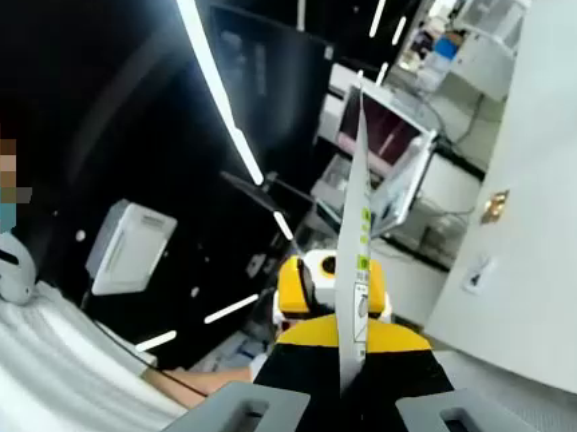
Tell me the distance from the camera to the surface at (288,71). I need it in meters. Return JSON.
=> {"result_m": 0.64}
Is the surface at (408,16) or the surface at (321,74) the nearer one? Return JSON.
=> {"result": "surface at (321,74)"}
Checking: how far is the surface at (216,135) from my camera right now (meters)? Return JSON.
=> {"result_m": 3.08}
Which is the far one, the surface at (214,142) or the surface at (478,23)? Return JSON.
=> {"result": "surface at (214,142)"}
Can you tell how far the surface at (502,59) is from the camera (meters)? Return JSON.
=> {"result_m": 1.66}
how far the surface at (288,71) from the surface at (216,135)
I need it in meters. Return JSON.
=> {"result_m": 2.63}
